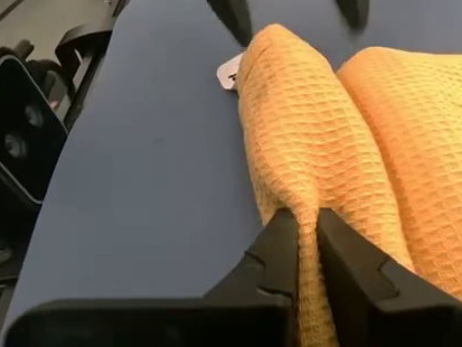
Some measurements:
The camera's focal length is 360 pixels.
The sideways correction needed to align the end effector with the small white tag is 1.4 inches to the left.
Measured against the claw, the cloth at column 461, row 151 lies right.
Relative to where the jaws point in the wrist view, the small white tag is 1.3 inches up.
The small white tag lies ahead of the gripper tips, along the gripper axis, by 4.2 inches.
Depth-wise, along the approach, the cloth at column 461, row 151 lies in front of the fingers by 0.9 inches.
